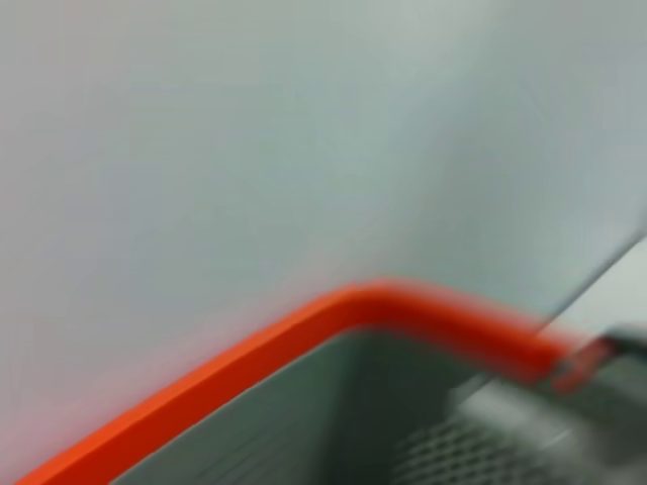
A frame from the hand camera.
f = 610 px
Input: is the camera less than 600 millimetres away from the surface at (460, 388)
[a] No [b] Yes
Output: b
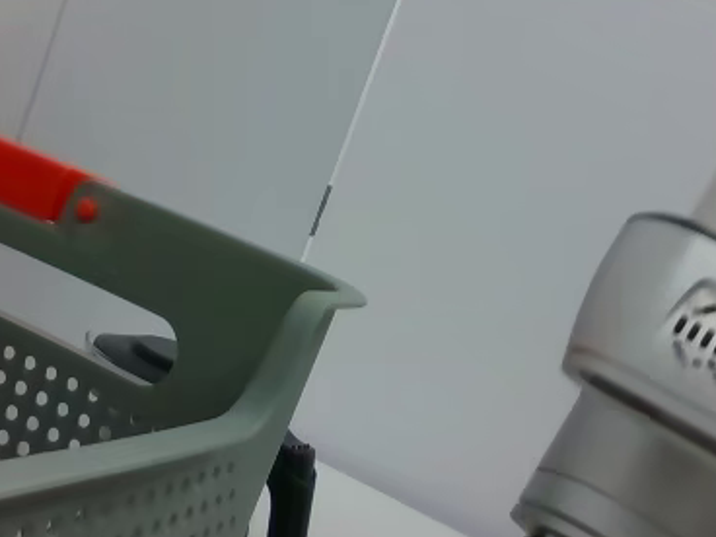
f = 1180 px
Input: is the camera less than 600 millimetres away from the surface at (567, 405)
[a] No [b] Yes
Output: a
